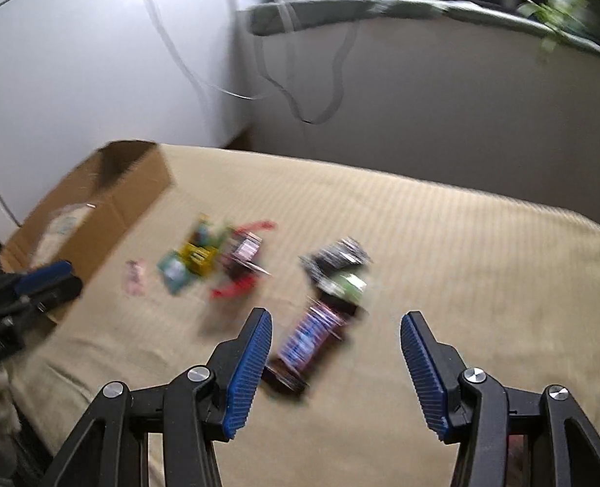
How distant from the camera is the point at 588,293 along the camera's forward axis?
0.582ft

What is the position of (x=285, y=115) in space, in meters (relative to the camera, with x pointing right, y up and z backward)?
(-0.041, 0.320, -0.707)

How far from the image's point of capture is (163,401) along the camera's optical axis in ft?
0.22

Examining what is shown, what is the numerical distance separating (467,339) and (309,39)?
62.2cm

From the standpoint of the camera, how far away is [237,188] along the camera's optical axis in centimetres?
35.3

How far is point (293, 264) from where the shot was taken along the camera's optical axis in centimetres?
26.5

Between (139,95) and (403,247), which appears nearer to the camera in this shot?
(403,247)

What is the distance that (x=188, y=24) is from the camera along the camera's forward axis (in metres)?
0.47

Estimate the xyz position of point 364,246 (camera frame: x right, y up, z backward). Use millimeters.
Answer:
(58, -3, -264)

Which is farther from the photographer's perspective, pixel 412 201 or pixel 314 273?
pixel 412 201

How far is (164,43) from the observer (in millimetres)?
447

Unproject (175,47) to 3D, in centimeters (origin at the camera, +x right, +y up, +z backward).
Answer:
(-26.2, 38.8, -47.5)

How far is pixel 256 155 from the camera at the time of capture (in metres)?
0.40

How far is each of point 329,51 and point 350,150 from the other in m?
0.25

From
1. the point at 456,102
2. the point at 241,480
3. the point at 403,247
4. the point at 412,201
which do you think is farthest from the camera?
the point at 456,102

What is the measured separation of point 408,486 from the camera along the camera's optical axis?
128mm

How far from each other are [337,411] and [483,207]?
0.24 m

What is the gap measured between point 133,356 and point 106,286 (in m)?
0.10

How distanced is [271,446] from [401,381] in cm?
9.7

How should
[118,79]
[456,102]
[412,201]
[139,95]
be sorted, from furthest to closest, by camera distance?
[456,102] > [139,95] > [118,79] > [412,201]

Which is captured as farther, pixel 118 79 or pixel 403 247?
pixel 118 79

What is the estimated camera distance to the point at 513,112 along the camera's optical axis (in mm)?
440

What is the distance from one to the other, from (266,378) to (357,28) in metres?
0.60
